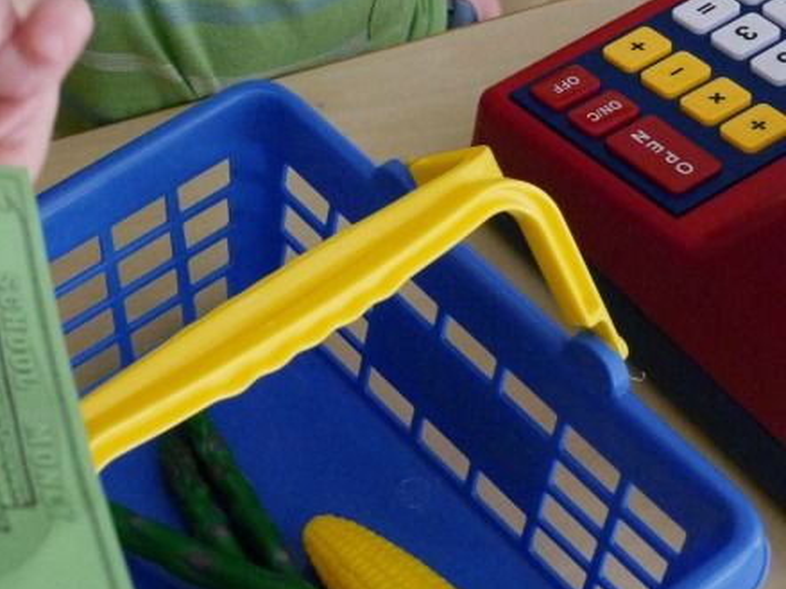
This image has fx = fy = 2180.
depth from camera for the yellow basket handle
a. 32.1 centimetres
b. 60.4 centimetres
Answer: b.
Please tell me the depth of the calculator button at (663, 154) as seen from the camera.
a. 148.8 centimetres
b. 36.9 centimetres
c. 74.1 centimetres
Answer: c.
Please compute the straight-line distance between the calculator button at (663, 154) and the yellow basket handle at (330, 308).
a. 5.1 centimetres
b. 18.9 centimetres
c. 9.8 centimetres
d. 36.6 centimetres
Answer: b.
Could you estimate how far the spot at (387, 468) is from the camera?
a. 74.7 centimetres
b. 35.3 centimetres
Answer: a.
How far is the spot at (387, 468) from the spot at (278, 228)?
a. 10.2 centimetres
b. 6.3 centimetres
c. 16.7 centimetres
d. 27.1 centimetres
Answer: a.
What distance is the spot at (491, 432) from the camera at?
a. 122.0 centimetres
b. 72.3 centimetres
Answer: b.
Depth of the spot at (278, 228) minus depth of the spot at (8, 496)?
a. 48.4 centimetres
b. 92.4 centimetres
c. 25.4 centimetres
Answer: c.
